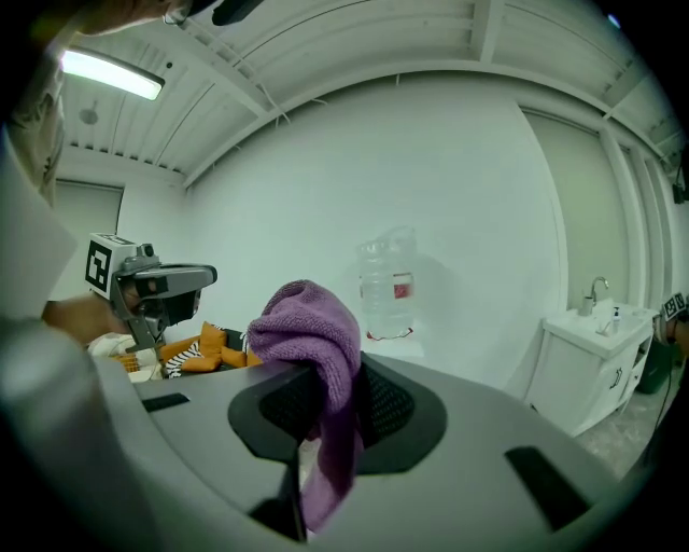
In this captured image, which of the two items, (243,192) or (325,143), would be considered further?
(243,192)

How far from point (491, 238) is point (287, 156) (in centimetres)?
168.0

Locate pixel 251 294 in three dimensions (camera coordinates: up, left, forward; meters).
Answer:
(-0.186, 0.866, 1.355)

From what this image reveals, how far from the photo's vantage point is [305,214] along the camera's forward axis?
1161mm

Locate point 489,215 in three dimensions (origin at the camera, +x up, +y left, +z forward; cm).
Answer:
(35.8, -86.1, 76.1)

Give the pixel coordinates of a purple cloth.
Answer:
(311, 336)

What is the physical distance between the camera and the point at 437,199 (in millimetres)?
865

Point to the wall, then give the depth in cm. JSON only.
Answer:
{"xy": [486, 205], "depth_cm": 76.3}

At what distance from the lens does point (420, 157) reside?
2.889 ft

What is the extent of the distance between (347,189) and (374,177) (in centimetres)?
20.0

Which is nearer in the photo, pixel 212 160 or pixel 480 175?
pixel 480 175

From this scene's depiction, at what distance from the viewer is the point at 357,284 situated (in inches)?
41.03

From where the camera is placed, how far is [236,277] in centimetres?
142.3

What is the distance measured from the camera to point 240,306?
141.0 cm

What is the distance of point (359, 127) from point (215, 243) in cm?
186.4

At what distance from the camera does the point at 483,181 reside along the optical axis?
753 millimetres

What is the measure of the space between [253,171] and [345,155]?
99.9 centimetres

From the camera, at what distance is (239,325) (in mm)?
1420

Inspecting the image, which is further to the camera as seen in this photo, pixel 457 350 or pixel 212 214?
pixel 212 214

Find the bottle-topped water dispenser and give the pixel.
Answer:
(387, 290)
